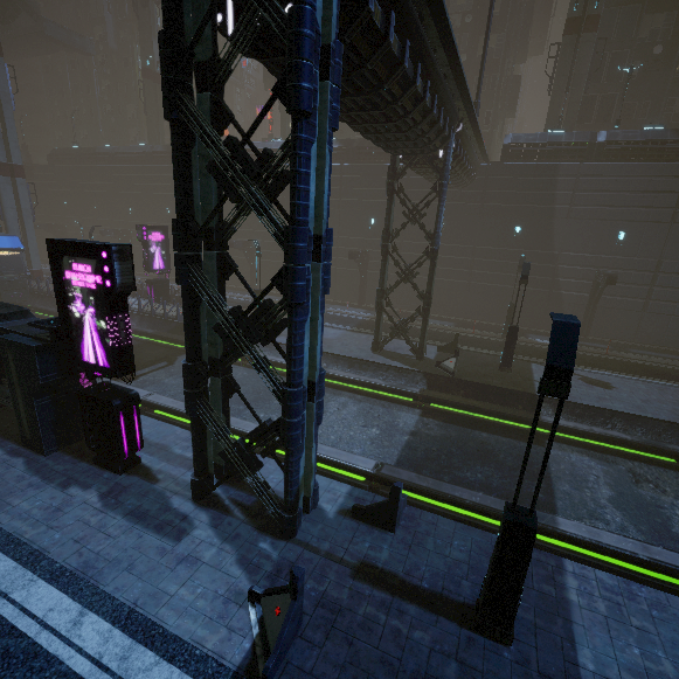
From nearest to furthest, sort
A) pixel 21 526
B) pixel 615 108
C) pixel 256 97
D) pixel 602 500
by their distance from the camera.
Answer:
pixel 21 526, pixel 602 500, pixel 615 108, pixel 256 97

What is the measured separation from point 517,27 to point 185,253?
46.0 meters

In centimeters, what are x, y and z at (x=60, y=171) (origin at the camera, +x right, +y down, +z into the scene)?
(-3501, -2102, 4721)

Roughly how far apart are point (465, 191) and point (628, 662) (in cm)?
2921

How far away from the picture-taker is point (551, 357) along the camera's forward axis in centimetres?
534

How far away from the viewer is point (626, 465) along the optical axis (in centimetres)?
1394

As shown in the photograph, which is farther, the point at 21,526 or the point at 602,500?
the point at 602,500

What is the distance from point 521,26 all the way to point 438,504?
1821 inches

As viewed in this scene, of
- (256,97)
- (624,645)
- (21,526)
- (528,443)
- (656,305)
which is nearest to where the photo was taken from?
(528,443)

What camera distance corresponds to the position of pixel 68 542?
25.6 feet

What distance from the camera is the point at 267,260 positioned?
38278 mm

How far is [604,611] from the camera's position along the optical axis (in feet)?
23.3

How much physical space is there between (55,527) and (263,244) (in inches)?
1291

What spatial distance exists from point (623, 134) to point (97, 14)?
64861 mm

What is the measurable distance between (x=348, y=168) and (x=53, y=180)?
1614 inches

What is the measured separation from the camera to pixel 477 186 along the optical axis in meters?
29.1

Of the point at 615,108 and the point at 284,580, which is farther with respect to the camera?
the point at 615,108

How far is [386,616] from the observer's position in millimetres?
6738

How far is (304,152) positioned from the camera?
6.13 metres

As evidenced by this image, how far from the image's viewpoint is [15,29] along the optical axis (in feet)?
146

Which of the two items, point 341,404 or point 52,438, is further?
point 341,404

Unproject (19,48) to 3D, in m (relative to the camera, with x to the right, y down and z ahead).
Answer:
(-41.53, -37.66, 49.25)

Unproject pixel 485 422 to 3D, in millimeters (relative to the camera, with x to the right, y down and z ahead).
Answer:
(6396, 3657, 16329)
